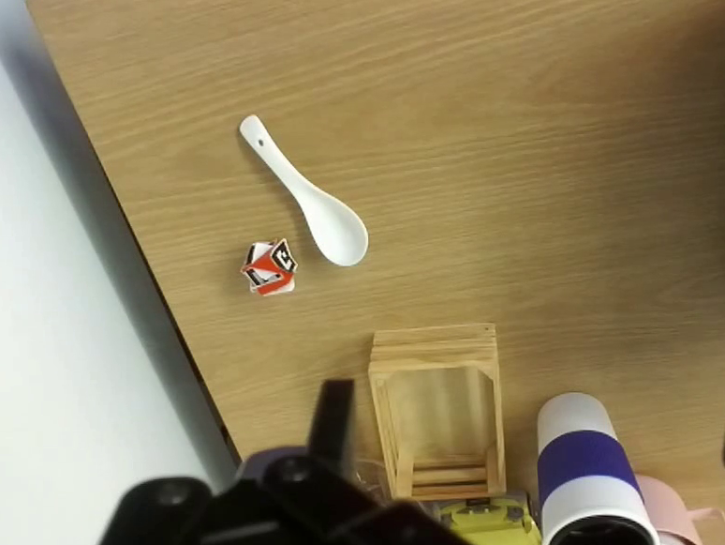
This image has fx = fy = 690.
### Estimate how far from the lens the red-white block is. Answer in meters.
approximately 0.565m

### For the red-white block, is its width over 0.099m? True or false?
false

### Distance of the white spoon from the lens? Answer in meters.
approximately 0.547m

### how far apart the white spoon @ (315, 196) and the red-white block @ (270, 266)
Answer in meters.
approximately 0.070m

